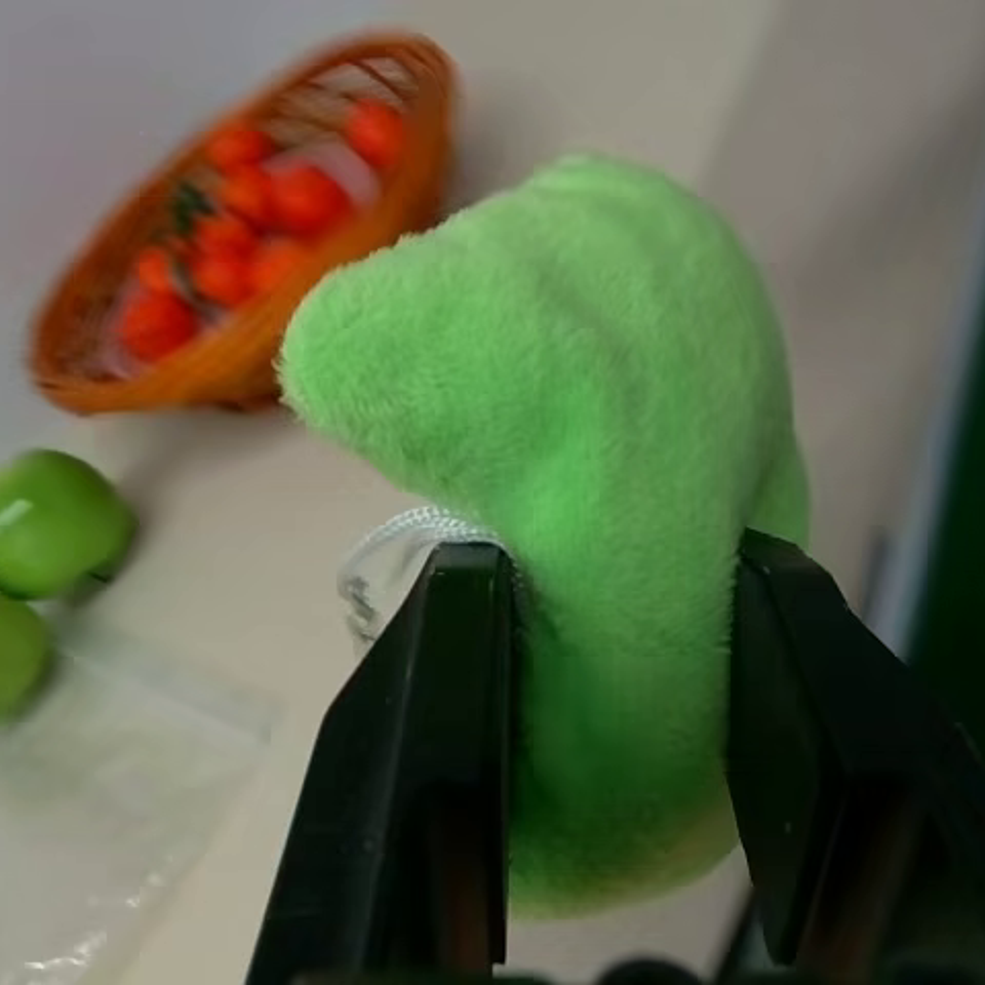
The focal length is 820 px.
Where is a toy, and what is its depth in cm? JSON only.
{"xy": [585, 493], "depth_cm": 8.3}
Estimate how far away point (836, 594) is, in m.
0.077
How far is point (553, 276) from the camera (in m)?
0.087
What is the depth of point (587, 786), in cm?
8.5
